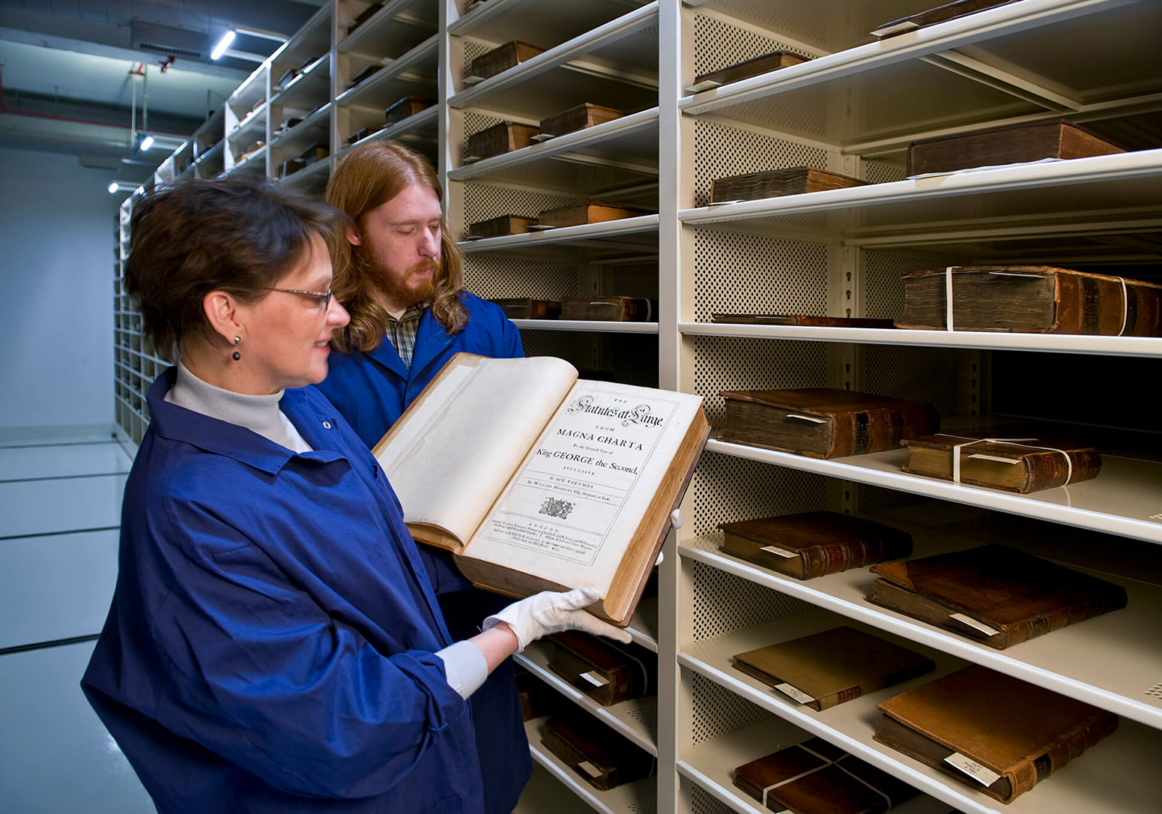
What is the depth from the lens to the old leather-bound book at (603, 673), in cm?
208.0
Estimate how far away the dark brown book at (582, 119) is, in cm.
197.2
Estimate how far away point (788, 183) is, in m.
1.492
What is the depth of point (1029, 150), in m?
1.153
